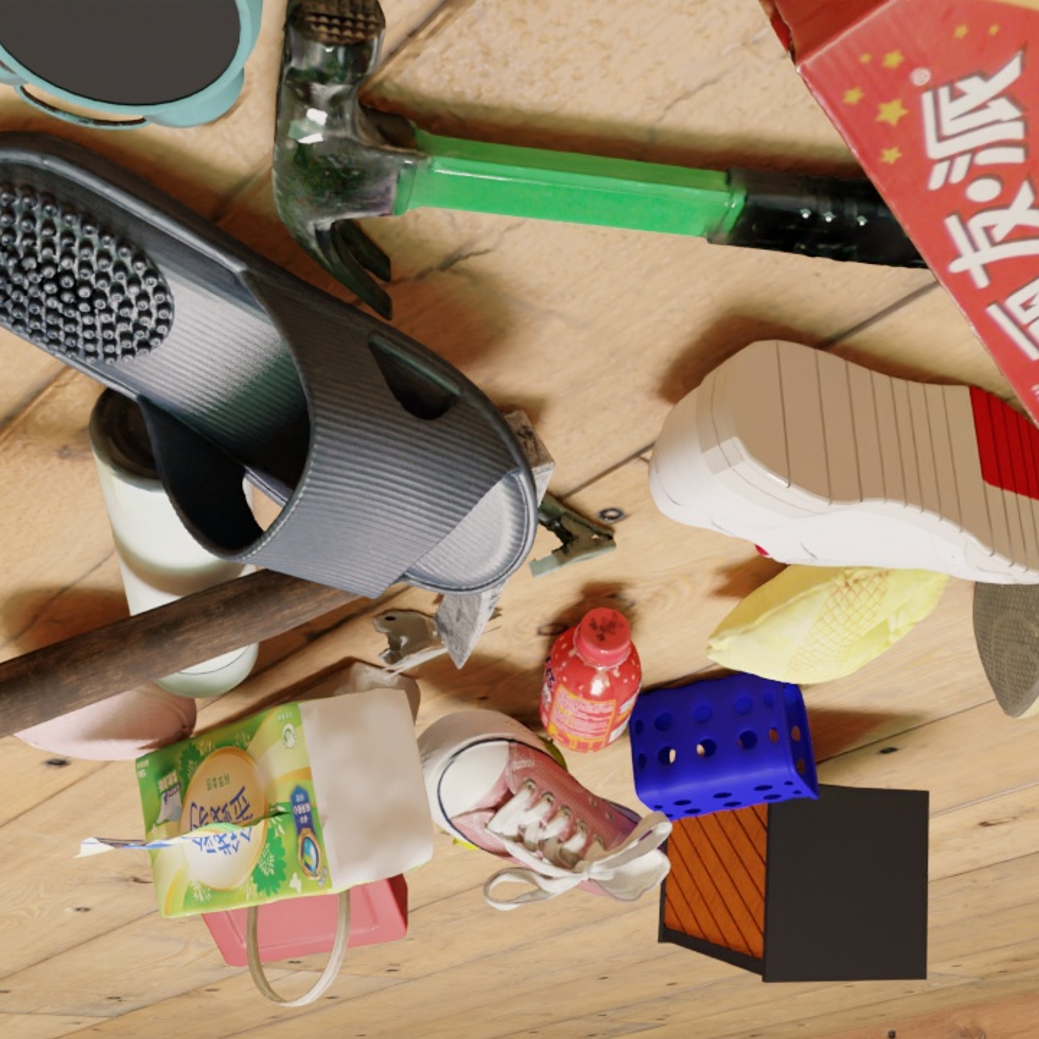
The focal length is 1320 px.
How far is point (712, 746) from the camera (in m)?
0.900
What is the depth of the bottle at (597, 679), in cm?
83.6
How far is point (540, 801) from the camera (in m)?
0.846
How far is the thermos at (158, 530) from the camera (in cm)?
64.6
